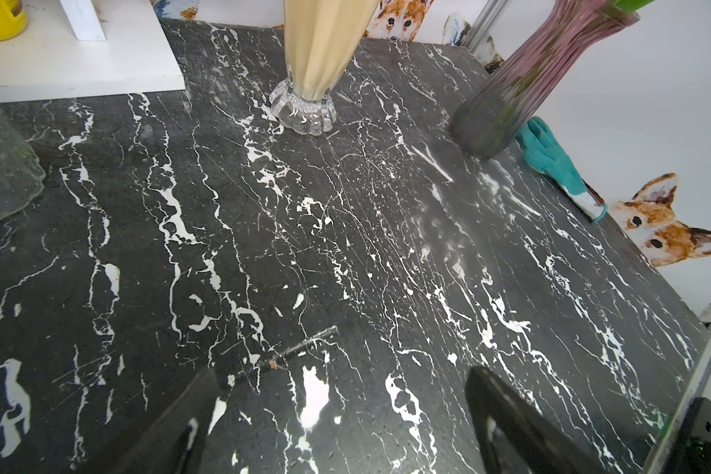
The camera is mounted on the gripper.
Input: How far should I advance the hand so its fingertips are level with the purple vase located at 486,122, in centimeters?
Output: 38.2
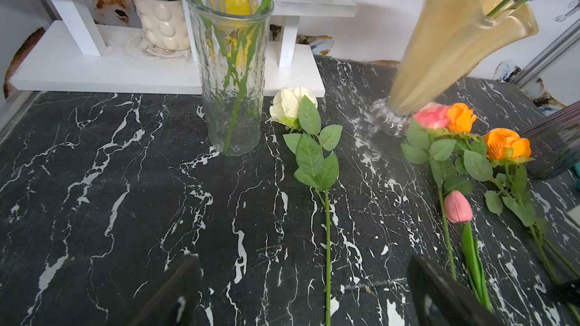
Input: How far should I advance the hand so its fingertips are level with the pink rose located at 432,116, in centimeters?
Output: 33.0
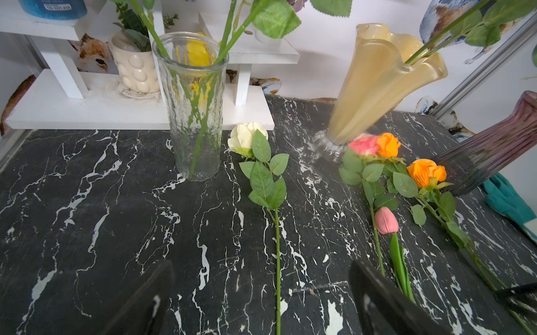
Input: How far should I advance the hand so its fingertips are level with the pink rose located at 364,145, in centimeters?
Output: 33.7
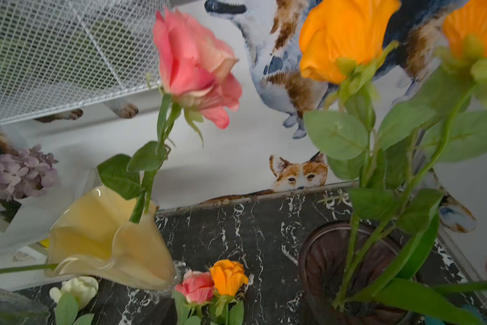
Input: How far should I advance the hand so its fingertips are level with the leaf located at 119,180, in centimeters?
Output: 10.6
